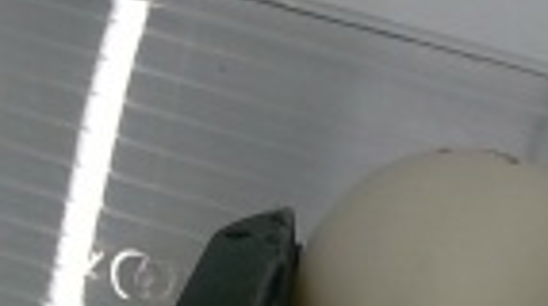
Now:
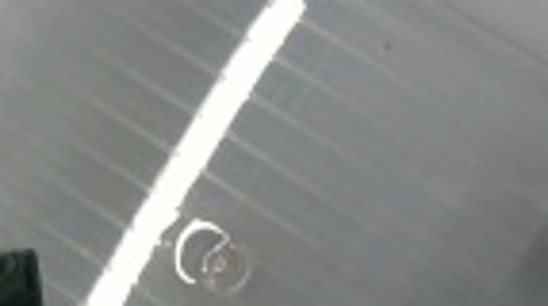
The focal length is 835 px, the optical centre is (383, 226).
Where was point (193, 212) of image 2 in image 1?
[114, 244]
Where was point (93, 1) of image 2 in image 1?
out of view
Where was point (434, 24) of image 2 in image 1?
[241, 39]
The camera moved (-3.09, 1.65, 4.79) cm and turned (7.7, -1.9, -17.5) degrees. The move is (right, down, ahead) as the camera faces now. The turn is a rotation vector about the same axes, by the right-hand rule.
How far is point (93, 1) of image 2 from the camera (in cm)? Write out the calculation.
Match in image 1: out of view, so can't triangulate
Depth by eye: about 20.0 cm
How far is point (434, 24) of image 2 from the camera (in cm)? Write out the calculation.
Match in image 1: (241, 39)
Lens distortion: small
Corrected for the turn = (241, 39) rotated by (-7.7, 1.9, 17.5) degrees = (316, 124)
Parallax in x = 316 - 434 = -118 px
Pixels from centre = 316 - 383 = -67 px
Depth = (focal length * move right - pixels from centre * move ahead) / parallax = (835 * (-3.09) - (-67) * 4.79) / (-118) = (-2580.15 - (-320.93)) / (-118) = -2259.22 / (-118) = 19.1 cm
